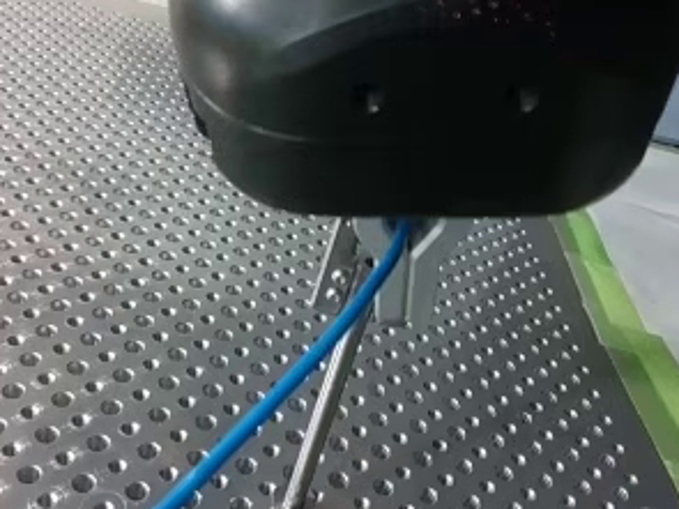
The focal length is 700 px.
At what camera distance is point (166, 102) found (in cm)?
57.9

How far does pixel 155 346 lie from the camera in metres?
0.34

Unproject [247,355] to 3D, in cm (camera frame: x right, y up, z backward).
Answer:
(-4.6, -5.1, -34.9)

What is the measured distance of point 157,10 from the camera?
0.77 metres

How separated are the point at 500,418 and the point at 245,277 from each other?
0.16 m

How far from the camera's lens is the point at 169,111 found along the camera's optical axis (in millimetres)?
566

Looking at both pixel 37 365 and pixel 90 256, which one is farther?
pixel 90 256

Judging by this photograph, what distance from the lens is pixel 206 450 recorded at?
294mm

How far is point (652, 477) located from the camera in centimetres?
34.9

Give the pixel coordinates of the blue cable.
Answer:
(272, 399)

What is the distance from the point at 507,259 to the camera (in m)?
0.50

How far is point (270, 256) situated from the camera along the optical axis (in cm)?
43.1

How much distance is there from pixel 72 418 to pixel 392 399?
0.487ft

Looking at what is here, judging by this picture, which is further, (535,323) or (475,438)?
(535,323)

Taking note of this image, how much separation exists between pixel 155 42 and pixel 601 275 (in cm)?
46.8

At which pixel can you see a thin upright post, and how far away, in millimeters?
(318,434), 251 millimeters

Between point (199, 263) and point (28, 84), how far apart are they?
0.25m

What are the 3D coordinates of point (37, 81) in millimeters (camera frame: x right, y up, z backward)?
(-233, 133, -551)

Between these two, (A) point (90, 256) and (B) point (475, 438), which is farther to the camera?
(A) point (90, 256)
